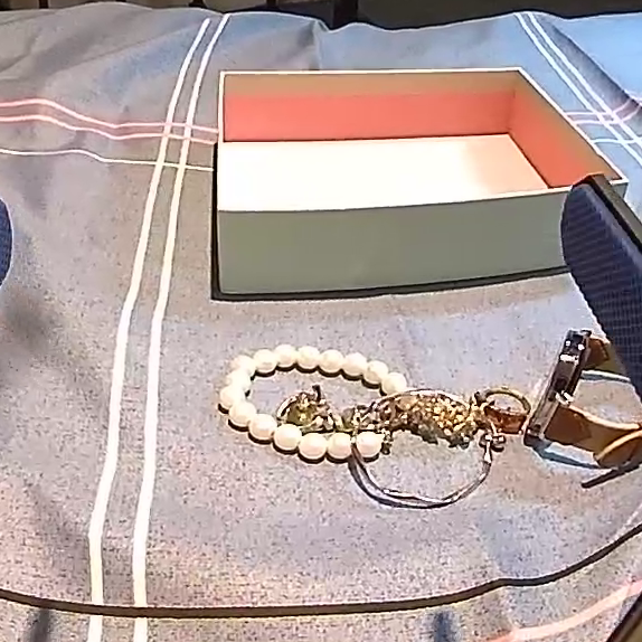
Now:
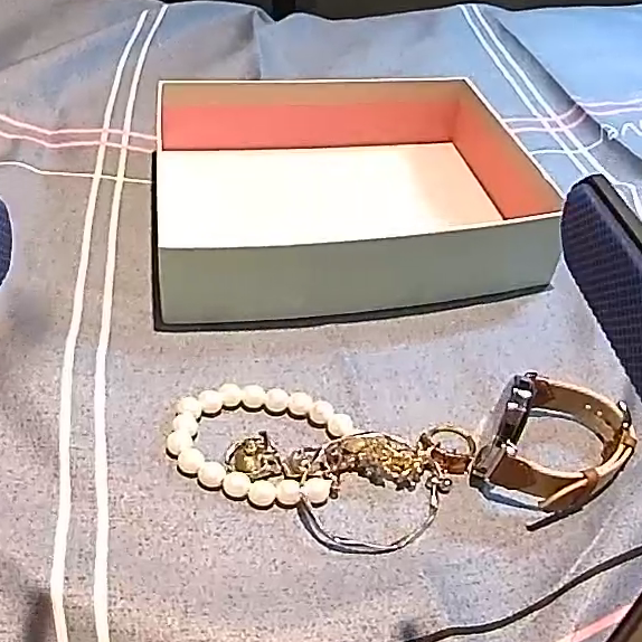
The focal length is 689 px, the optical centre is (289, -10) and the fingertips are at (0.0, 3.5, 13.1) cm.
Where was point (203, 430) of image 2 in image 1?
[256, 387]
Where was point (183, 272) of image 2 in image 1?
[242, 245]
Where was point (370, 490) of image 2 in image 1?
[423, 447]
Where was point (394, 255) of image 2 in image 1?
[450, 230]
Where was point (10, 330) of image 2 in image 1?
[68, 292]
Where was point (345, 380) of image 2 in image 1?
[399, 345]
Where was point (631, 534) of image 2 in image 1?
out of view
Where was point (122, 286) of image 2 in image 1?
[181, 260]
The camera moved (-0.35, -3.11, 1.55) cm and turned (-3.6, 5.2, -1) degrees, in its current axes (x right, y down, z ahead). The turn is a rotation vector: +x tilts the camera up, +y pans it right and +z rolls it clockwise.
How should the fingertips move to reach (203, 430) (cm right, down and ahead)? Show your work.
Match in image 1: (256, 387)
Lens distortion: too large to triangulate
Depth ≈ 22.2 cm
Right of the camera ≈ -3.3 cm
Down from the camera ≈ 16.7 cm
From the fingertips = (right, down, depth) − fingertips = (-3.3, 16.7, 22.2) − (0.0, 3.5, 13.1) = (-3.3, 13.2, 9.1) cm
If I closed now, would that point be between the fingertips? no
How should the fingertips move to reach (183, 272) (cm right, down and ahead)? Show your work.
Match in image 1: (242, 245)
Lens distortion: too large to triangulate
Depth ≈ 27.0 cm
Right of the camera ≈ -4.4 cm
Down from the camera ≈ 11.8 cm
From the fingertips = (right, down, depth) − fingertips = (-4.4, 11.8, 27.0) − (0.0, 3.5, 13.1) = (-4.4, 8.3, 13.9) cm
If I closed now, would that point be between the fingertips? no
